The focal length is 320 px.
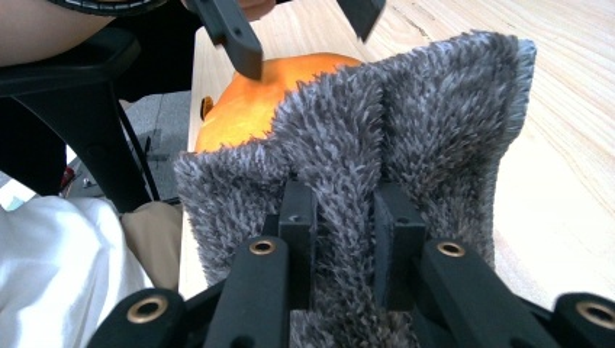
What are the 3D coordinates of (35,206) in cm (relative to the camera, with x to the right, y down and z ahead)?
(-28.1, 3.2, 32.3)

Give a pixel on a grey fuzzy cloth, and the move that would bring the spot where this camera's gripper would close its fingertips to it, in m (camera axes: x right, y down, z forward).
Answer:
(405, 109), offset (0.018, -0.026, -0.025)

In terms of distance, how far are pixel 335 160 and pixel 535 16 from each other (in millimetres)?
374

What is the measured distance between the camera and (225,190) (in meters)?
0.090

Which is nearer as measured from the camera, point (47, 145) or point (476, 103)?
point (476, 103)

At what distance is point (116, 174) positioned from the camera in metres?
0.465

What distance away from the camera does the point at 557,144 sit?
21.7 centimetres

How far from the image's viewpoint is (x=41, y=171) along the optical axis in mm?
1039

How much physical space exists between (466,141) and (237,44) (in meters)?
0.082

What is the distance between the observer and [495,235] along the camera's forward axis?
18.3 cm

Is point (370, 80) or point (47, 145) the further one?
point (47, 145)

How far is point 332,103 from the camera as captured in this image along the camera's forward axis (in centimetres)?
8.0

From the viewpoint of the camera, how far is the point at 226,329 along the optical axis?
0.048m

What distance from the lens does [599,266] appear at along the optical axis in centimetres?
16.3

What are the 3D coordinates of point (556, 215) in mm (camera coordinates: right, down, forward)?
(147, 24, 184)

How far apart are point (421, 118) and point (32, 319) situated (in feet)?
0.970

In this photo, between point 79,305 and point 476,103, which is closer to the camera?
point 476,103

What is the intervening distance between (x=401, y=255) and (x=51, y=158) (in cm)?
131.7
